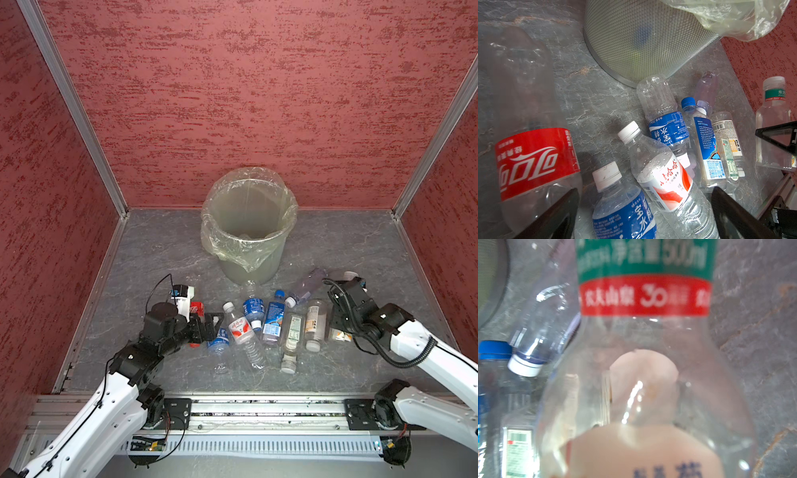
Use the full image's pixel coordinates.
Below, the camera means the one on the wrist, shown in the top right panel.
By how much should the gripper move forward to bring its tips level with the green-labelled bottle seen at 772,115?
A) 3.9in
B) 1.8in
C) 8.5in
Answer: C
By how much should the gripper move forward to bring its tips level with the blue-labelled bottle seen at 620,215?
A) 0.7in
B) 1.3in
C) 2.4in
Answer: A
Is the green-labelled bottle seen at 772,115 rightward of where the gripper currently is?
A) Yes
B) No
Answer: A
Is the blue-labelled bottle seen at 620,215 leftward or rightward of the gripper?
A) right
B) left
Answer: B
